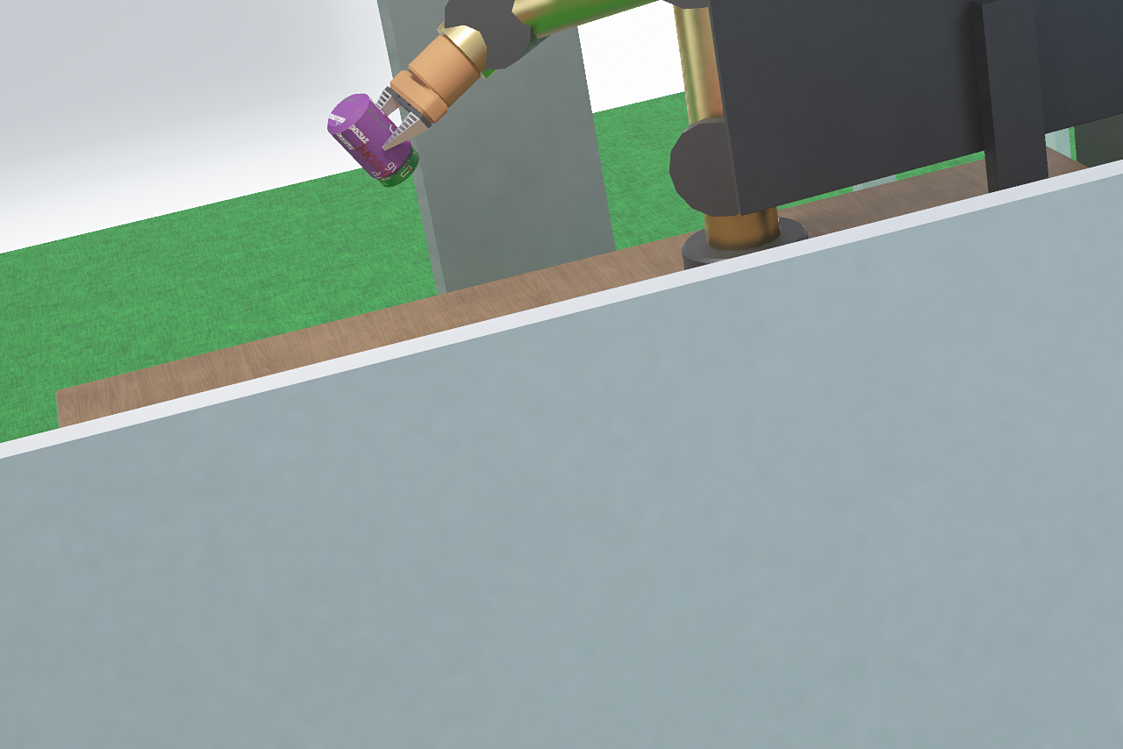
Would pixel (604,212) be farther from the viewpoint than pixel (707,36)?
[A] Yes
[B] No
A
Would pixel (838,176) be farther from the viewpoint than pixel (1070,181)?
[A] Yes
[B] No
A
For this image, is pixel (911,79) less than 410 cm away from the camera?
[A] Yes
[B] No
A
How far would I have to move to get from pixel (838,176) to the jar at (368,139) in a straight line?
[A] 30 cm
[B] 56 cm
B
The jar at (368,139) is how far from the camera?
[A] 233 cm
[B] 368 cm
A
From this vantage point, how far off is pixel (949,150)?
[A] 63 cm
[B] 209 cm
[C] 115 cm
B
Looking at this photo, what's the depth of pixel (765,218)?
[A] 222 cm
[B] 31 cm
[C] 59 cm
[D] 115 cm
A
